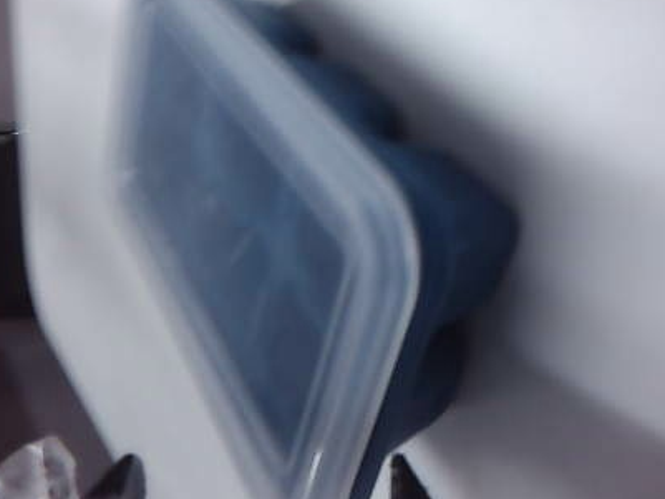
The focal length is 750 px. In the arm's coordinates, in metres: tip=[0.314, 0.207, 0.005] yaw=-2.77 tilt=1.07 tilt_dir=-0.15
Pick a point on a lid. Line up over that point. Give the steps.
Lid: pixel (274, 227)
Going straight down, the gripper lands at: (563, 385)
Gap right in the picture ≈ -0.042 m
Gap up in the picture ≈ 0.022 m
Picture right, in the arm's axes = (cos(yaw), sin(yaw)) = (cos(-2.77), sin(-2.77)) = (-0.932, -0.363)
Picture up, in the arm's axes = (-sin(yaw), cos(yaw)) = (0.363, -0.932)
Move = gap right * picture right + gap up * picture up = -0.042 * (-0.932, -0.363) + 0.022 * (0.363, -0.932) = (0.047, -0.005) m
Target = tip + move = (0.314, 0.207) + (0.047, -0.005) = (0.361, 0.202) m
Length of the move = sqrt(0.047^2 + (-0.005)^2) = 0.047 m
Lined up before moving (within 0.02 m)? 0.047 >= 0.02, so no
